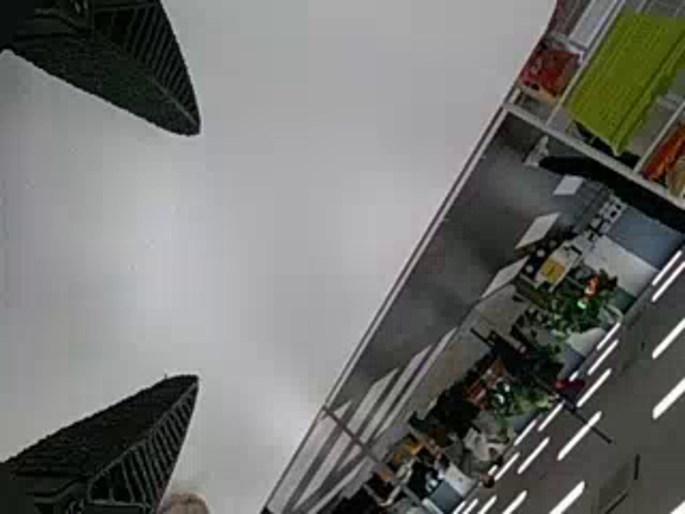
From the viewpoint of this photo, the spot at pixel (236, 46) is 22.2 cm away.
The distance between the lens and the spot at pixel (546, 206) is 602.8 cm.
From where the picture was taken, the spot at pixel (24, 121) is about 17.9 cm away.
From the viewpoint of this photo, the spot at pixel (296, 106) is 27.5 cm away.
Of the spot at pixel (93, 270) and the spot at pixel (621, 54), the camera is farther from the spot at pixel (621, 54).
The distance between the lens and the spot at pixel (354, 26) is 26.7 cm.
